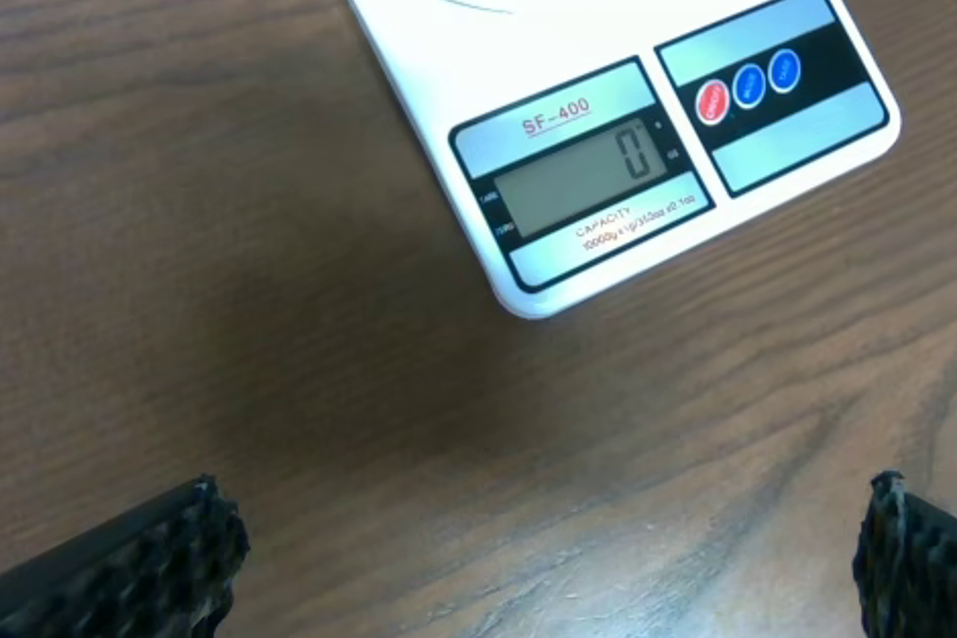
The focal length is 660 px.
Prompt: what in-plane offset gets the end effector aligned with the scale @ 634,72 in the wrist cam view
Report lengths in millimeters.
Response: Needs 25 millimetres to the right and 43 millimetres up to point at the scale @ 634,72.

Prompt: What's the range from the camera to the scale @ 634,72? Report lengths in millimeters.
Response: 210 millimetres, roughly.

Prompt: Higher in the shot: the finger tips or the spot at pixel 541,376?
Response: In the shot, the spot at pixel 541,376 appears higher than the finger tips.

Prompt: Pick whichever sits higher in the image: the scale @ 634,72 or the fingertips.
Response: The scale @ 634,72 is higher in the image.

